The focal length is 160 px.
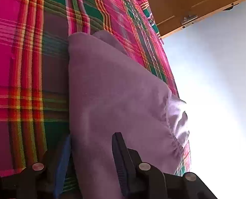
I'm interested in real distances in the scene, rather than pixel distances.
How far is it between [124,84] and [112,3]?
0.888ft

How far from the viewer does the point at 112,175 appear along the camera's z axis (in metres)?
0.14

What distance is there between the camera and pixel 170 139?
24.3 cm

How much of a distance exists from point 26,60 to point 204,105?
1.55 metres

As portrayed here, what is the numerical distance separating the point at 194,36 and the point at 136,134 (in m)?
1.59

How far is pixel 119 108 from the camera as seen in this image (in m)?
0.16

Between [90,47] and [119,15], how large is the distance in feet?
0.78

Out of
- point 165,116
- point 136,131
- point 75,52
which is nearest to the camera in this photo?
point 75,52

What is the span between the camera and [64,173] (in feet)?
0.28

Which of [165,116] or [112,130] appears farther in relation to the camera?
[165,116]

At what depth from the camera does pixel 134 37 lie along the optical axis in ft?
1.20

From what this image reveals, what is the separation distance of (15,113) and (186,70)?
1600 mm

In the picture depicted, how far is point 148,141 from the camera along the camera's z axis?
19.8 centimetres

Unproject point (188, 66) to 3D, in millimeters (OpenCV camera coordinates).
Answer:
(679, -328, 1471)

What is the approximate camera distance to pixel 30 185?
58 millimetres

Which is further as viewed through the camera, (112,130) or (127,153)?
(112,130)

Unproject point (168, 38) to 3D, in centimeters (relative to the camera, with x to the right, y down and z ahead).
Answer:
(52.1, -65.4, 157.5)

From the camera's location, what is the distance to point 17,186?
0.06 metres

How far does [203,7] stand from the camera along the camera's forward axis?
3.606 ft

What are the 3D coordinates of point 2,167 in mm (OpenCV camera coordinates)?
(-79, 48, 75)

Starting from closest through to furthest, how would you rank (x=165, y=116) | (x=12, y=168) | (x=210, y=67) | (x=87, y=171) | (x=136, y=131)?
(x=12, y=168)
(x=87, y=171)
(x=136, y=131)
(x=165, y=116)
(x=210, y=67)
